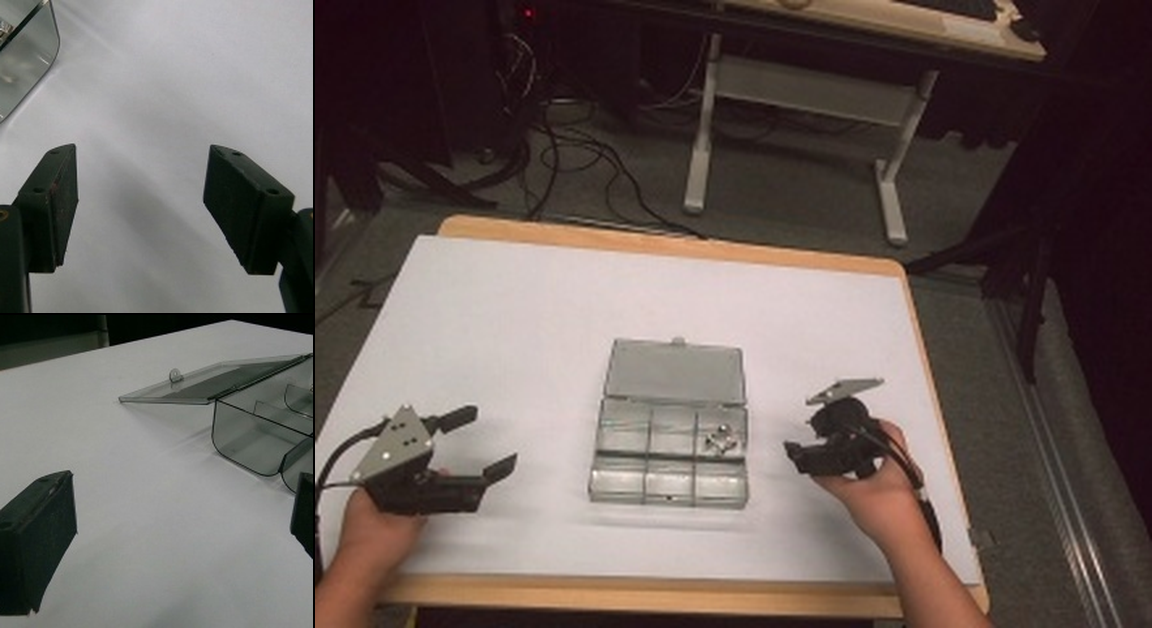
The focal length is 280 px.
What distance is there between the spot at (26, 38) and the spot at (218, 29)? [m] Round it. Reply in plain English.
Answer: distance from the spot at (26, 38) to the spot at (218, 29) is roughly 0.11 m
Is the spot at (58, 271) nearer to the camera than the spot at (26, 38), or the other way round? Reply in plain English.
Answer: In this photo, of the spot at (26, 38) and the spot at (58, 271), the one closer to the camera is the spot at (26, 38).
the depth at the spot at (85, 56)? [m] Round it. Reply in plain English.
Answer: From the lens, the spot at (85, 56) is about 0.15 m away.
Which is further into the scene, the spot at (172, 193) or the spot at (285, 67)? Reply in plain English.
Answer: Comparing the spot at (285, 67) and the spot at (172, 193), the more distant object is the spot at (285, 67).
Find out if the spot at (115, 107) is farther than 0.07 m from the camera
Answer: Yes
